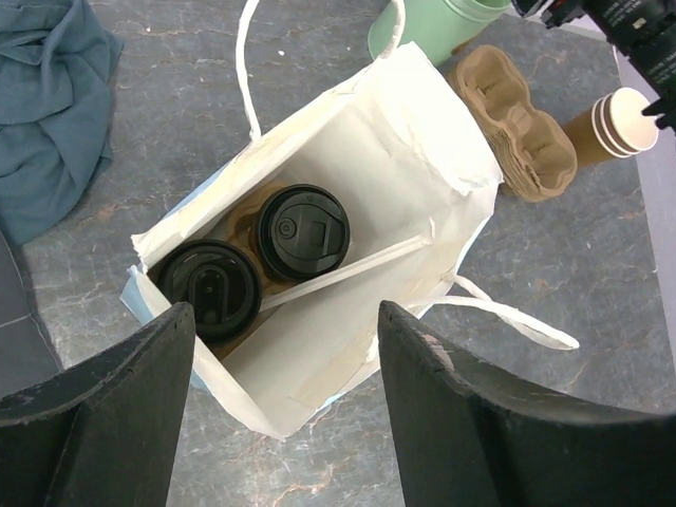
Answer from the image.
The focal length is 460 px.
- Estimate how far the black lid at 303,231 sits to the left or right of the gripper tips. I need it in cm.
= 1.5 to the right
- How far is the bag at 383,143 laterally from where the fingertips are? I need it in cm.
= 7.6 to the right
- Please report the distance between the fingertips and the cloth at 7,60. I need it in cm. Leave out the unit.
= 39.5
- What's the forward offset of the black lid at 303,231 from the fingertips along the tool axis? I need it in cm. Leave out the unit.
= 19.0
